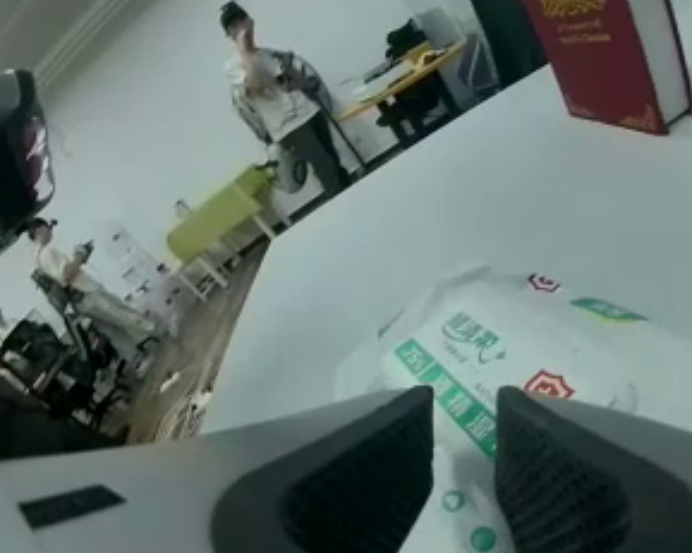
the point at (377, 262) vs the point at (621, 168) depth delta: 15.7 cm
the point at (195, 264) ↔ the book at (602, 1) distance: 407.3 cm
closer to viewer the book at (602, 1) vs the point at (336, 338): The book at (602, 1)
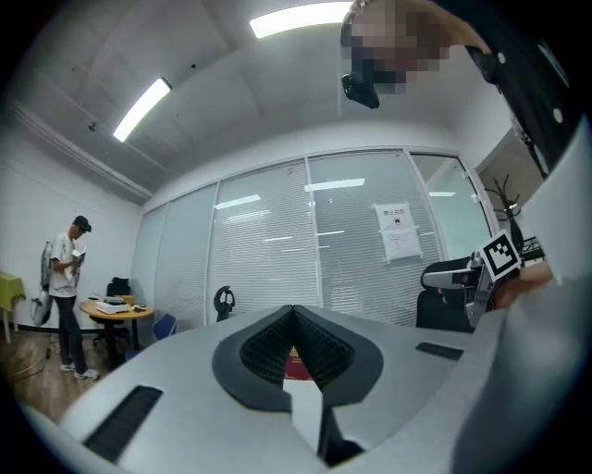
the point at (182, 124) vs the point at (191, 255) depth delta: 26.7 cm
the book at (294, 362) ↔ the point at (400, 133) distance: 229.0 cm
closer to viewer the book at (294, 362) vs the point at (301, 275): The book at (294, 362)
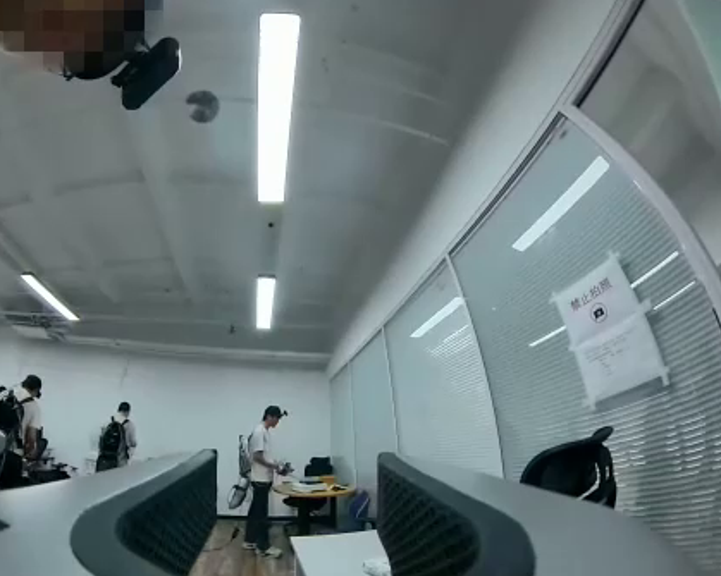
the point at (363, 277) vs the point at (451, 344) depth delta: 158.4 cm
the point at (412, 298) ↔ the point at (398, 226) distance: 75.8 cm
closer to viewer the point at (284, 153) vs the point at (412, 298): The point at (284, 153)
